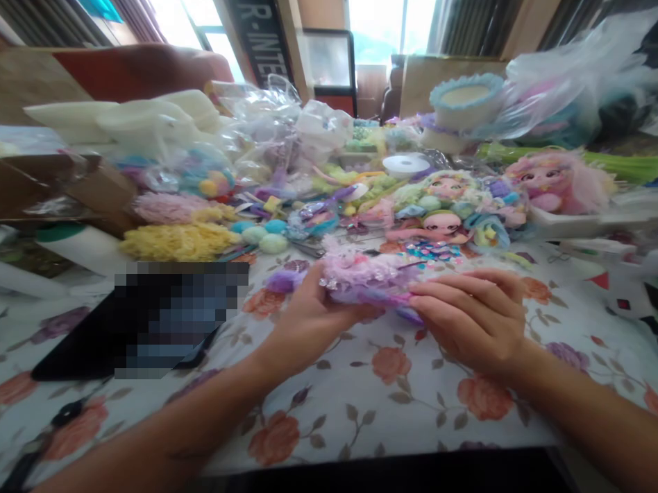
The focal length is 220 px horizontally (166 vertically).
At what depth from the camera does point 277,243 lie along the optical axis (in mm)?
348

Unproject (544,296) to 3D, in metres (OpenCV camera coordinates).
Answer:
(0.285, 0.089, 0.233)

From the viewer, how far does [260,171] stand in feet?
1.62

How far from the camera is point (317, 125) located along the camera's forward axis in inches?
18.36

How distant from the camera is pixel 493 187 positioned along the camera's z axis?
1.008 feet

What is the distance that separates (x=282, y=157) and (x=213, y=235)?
282 mm

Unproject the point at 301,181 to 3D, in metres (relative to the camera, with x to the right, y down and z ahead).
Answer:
(-0.050, -0.175, 0.465)

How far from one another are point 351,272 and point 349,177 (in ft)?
1.04

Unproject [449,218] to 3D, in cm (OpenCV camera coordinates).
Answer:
(18.8, -6.0, 31.0)

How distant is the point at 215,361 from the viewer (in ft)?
0.81

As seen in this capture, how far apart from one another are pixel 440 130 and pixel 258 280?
52.5cm

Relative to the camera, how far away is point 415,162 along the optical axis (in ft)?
1.33

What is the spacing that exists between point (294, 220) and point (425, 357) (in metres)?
0.30

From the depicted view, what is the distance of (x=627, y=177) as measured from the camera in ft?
0.96

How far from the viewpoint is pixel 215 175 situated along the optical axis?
1.280 ft

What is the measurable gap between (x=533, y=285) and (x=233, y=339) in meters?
0.39

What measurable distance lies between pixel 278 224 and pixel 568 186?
444 mm

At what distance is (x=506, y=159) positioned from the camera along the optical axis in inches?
14.23
